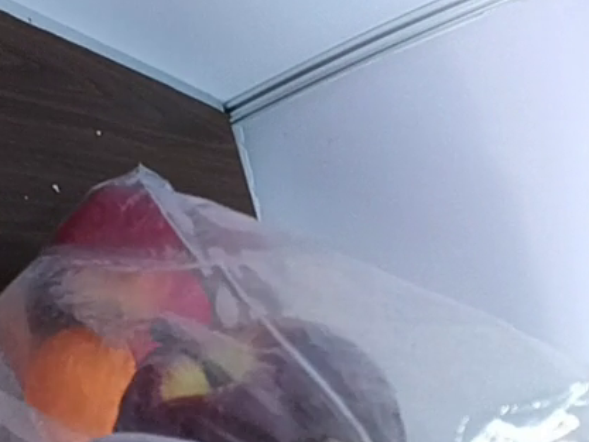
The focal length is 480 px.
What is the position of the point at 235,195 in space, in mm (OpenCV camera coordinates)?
(-75, -32, 595)

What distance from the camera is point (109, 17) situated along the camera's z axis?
43.2 cm

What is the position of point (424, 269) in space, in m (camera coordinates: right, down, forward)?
(0.169, 0.062, 0.600)

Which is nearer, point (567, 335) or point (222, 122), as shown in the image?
point (567, 335)

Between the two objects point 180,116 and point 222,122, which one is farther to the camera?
point 222,122

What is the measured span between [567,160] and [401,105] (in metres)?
0.234

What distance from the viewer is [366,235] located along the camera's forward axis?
63.4 cm

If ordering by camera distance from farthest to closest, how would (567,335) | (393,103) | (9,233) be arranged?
(393,103) > (567,335) > (9,233)

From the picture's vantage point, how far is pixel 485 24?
1.924 ft

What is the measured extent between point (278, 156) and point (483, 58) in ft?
1.064

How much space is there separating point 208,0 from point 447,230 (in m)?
0.400

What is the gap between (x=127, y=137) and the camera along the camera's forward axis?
43.5 cm

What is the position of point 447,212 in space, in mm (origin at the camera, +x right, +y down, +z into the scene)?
(197, -11, 594)

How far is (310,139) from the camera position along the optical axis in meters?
0.674

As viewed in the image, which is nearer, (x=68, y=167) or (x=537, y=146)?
(x=68, y=167)

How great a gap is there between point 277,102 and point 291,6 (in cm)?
19.0

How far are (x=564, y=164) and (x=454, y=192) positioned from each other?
15.2cm

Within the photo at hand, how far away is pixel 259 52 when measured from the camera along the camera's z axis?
59.8 cm

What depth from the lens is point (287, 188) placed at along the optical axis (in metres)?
0.682

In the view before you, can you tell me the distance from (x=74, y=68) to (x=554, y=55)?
58.0 cm

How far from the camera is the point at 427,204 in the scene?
23.82 inches

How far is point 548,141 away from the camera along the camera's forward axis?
1.797 feet

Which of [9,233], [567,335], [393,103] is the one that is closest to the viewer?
[9,233]
